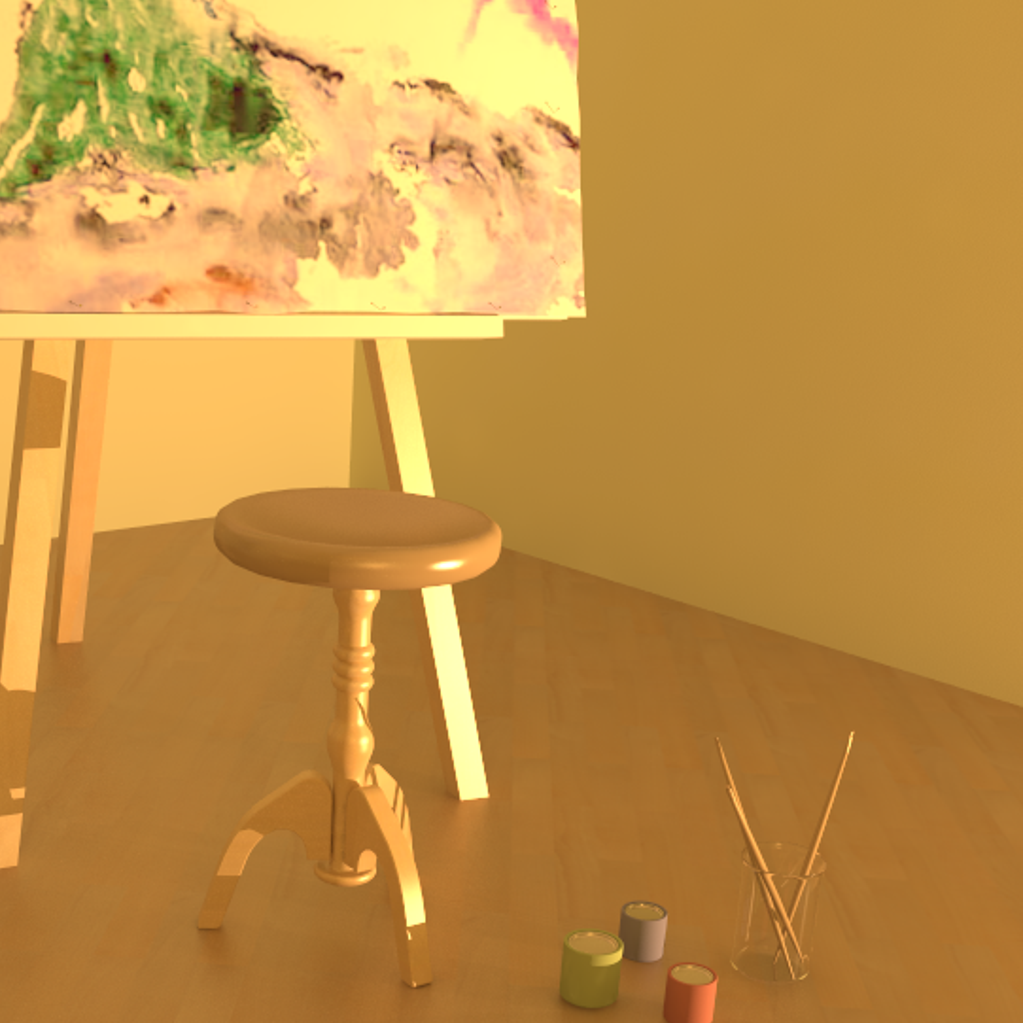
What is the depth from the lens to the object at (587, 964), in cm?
205.9
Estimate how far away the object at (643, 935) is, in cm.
217.9
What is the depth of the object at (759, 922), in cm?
213.9
